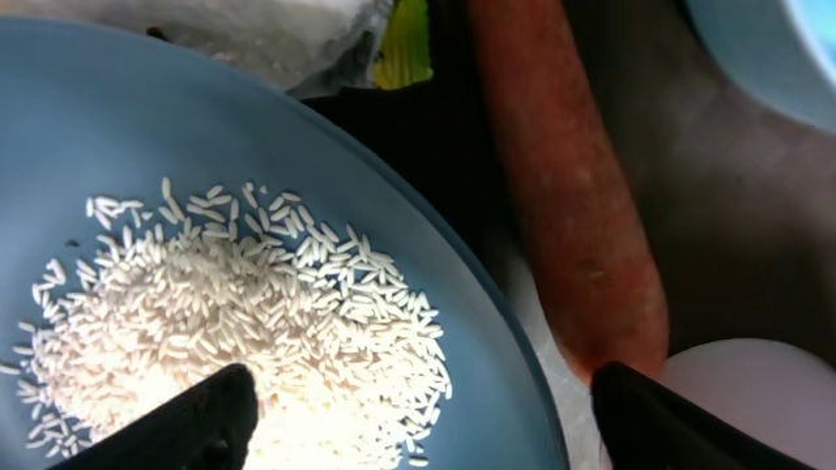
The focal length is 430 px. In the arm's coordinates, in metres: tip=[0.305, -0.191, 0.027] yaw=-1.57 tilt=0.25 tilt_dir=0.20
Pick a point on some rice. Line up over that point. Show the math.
Rice: at (201, 300)
Going straight down, the gripper lands at: (421, 335)
Offset right in the image ≈ -0.062 m
Offset up in the image ≈ 0.009 m
Image right, in the arm's axes = (cos(yaw), sin(yaw)) = (cos(-1.57), sin(-1.57)) = (0.001, -1.000)
Image up, in the arm's axes = (-sin(yaw), cos(yaw)) = (1.000, 0.001)
Move = offset right × image right + offset up × image up = -0.062 × (0.001, -1.000) + 0.009 × (1.000, 0.001) = (0.009, 0.062) m
New position = tip + move = (0.305, -0.191) + (0.009, 0.062) = (0.314, -0.129) m
Distance to move = √(0.009² + 0.062²) = 0.063 m
Lined up before moving (within 0.02 m)? 0.063 ≥ 0.02, so no
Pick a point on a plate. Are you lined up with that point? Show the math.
Plate: at (128, 112)
Going straight down, the gripper lands at: (421, 335)
Offset right in the image ≈ -0.066 m
Offset up in the image ≈ 0.059 m
Image right, in the arm's axes = (cos(yaw), sin(yaw)) = (cos(-1.57), sin(-1.57)) = (0.001, -1.000)
Image up, in the arm's axes = (-sin(yaw), cos(yaw)) = (1.000, 0.001)
Move = offset right × image right + offset up × image up = -0.066 × (0.001, -1.000) + 0.059 × (1.000, 0.001) = (0.059, 0.066) m
New position = tip + move = (0.305, -0.191) + (0.059, 0.066) = (0.364, -0.125) m
Distance to move = √(0.059² + 0.066²) = 0.089 m
Lined up (within 0.02 m)? 0.089 ≥ 0.02, so no
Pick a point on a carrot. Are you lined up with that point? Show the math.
Carrot: at (596, 276)
Going straight down, the gripper lands at: (421, 335)
Offset right in the image ≈ 0.040 m
Offset up in the image ≈ 0.025 m
Image right, in the arm's axes = (cos(yaw), sin(yaw)) = (cos(-1.57), sin(-1.57)) = (0.001, -1.000)
Image up, in the arm's axes = (-sin(yaw), cos(yaw)) = (1.000, 0.001)
Move = offset right × image right + offset up × image up = 0.040 × (0.001, -1.000) + 0.025 × (1.000, 0.001) = (0.025, -0.040) m
New position = tip + move = (0.305, -0.191) + (0.025, -0.040) = (0.330, -0.231) m
Distance to move = √(0.025² + (-0.040)²) = 0.047 m
Lined up (within 0.02 m)? 0.047 ≥ 0.02, so no
